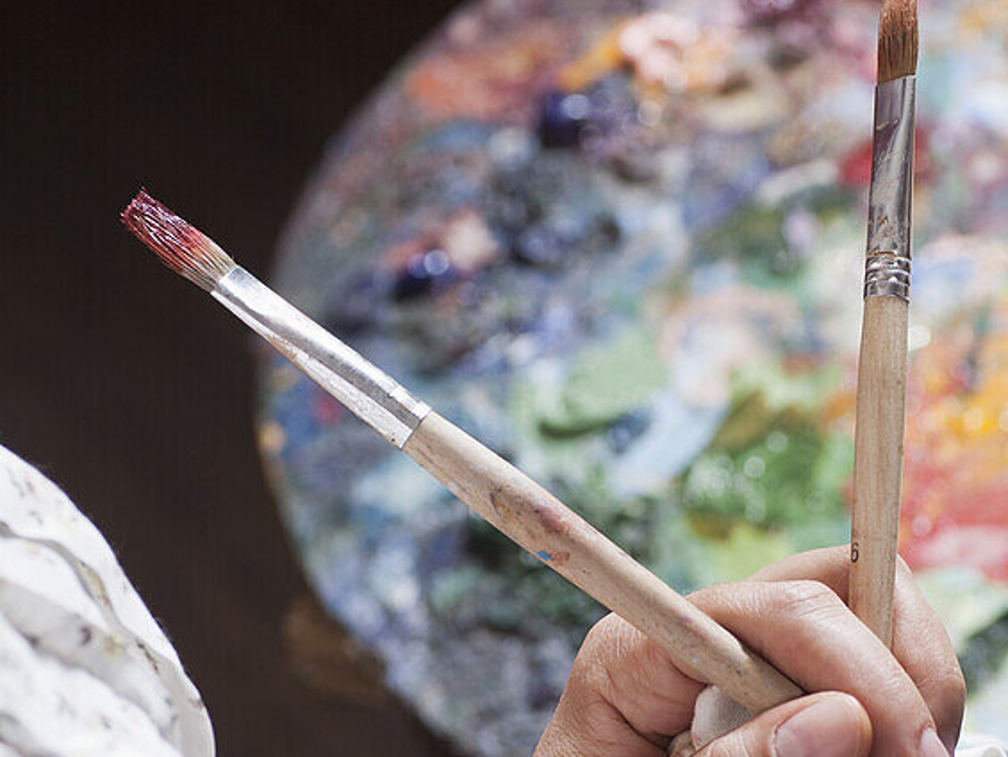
Operator: Camera-to-metal ferrule at pixel (892,191) range? Roughly is fine.
Robot: Approx. 539 mm.
Operator: Report the depth value at the spot at (878,736). Roughly is fine.
Robot: Approx. 516 mm.
Operator: How much farther into the scene does the spot at (541,620) lie than the spot at (91,645)? Roughly is fine.
Robot: Approx. 282 mm.
Operator: depth of the spot at (814,493)
Roughly is fine.
Robot: Approx. 754 mm.
